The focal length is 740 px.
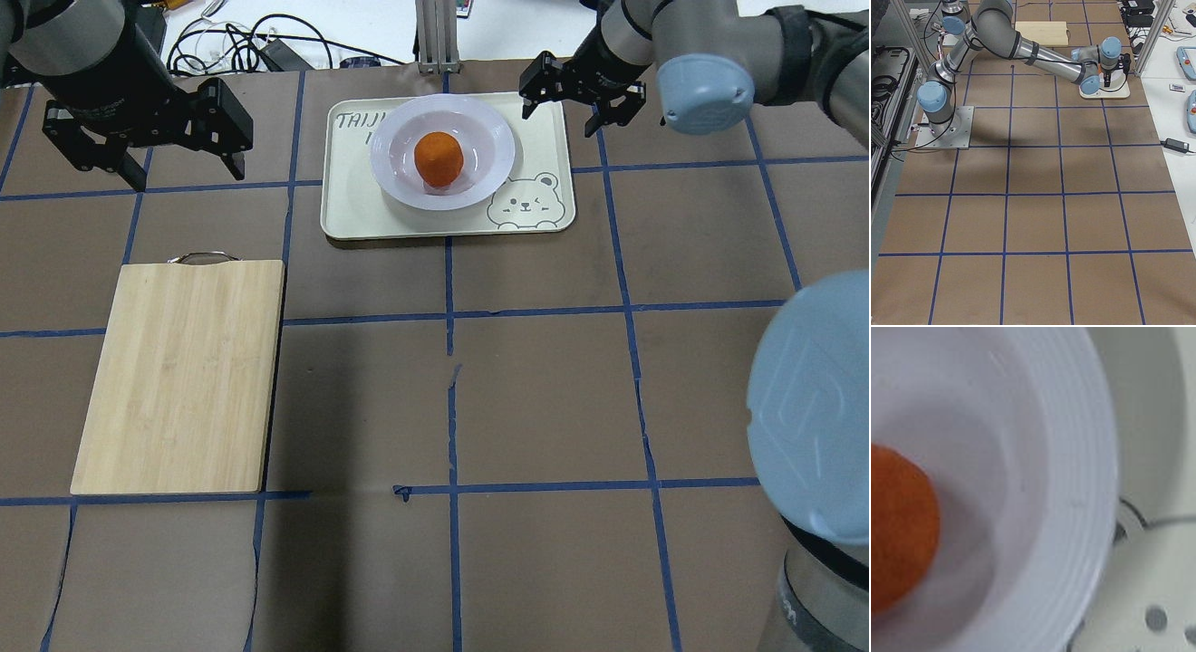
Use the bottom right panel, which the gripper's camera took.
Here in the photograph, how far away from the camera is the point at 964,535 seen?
12.91 inches

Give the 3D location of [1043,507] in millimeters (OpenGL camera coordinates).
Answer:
(4, -7, -295)

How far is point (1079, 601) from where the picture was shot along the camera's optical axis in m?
0.283

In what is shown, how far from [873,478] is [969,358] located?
0.211 feet

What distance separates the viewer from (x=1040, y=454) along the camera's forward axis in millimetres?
296

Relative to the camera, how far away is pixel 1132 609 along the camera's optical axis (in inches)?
11.69

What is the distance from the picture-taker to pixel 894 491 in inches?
11.68

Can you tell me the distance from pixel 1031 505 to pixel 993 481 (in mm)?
24

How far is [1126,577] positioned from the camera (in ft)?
0.973

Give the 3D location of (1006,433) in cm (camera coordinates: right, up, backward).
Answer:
(-1.1, 2.3, -31.3)

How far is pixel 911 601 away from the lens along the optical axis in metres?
0.338

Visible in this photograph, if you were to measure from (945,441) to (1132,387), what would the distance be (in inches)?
3.43

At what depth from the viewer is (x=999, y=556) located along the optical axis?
1.043ft

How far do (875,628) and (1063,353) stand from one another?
0.149m

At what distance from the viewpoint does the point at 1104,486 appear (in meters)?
0.273

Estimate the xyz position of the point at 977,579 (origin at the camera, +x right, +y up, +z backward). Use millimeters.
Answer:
(-23, -37, -325)

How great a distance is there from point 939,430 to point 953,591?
0.069 meters

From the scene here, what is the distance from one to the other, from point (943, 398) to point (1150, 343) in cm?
9.4
